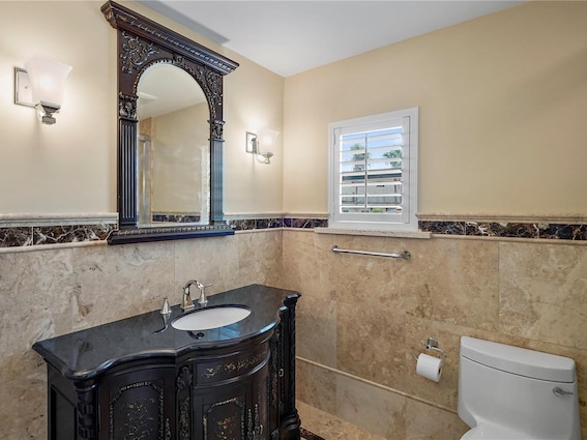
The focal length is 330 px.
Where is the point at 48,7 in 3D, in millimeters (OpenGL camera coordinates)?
(-1051, 911, -1428)

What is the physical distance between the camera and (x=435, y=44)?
1.97 metres

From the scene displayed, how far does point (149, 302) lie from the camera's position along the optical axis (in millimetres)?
1796

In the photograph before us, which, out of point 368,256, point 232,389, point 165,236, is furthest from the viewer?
point 368,256

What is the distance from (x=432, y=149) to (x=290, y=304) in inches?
50.6

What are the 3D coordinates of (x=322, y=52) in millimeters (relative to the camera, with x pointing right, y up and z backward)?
(200, 1149, -2251)

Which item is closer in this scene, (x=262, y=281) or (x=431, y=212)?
(x=431, y=212)

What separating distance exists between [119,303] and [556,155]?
2308mm

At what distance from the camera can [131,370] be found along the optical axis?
4.21ft

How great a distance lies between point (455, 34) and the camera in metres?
1.91

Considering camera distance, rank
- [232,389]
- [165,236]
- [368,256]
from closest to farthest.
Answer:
[232,389], [165,236], [368,256]

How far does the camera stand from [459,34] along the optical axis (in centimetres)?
189

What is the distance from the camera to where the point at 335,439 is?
7.04ft

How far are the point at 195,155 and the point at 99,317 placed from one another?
3.40ft

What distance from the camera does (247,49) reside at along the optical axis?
222 centimetres

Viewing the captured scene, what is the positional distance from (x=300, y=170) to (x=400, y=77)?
0.96 metres

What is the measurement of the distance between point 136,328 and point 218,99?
4.71ft

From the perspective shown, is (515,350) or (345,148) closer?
(515,350)

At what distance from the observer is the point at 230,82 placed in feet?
7.36

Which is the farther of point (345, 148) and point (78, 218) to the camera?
point (345, 148)

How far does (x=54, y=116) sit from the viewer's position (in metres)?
1.43

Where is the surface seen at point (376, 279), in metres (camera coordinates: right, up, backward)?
(0.55, -0.39, -2.19)

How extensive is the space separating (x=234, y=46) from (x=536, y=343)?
2.48m
